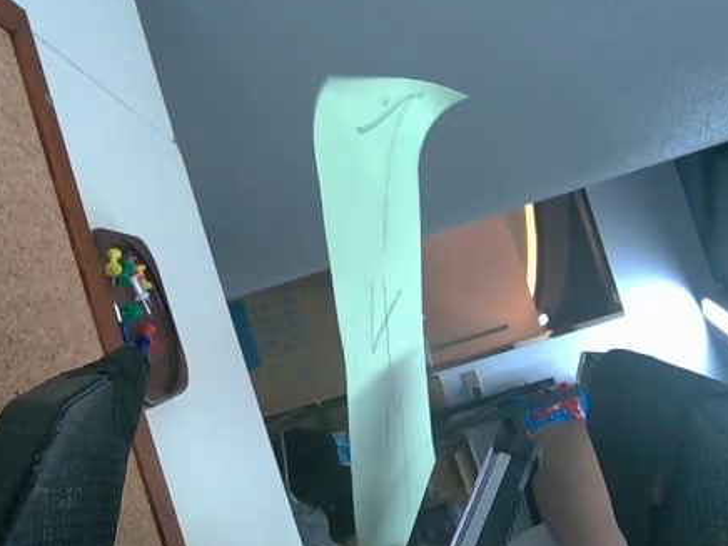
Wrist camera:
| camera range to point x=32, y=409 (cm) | 7.1 |
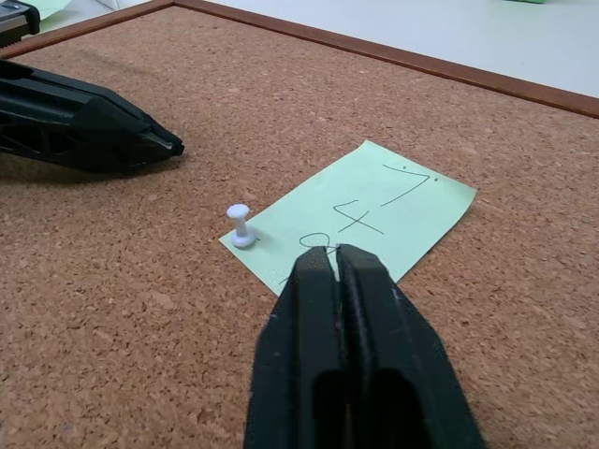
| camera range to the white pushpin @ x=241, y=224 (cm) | 11.2 |
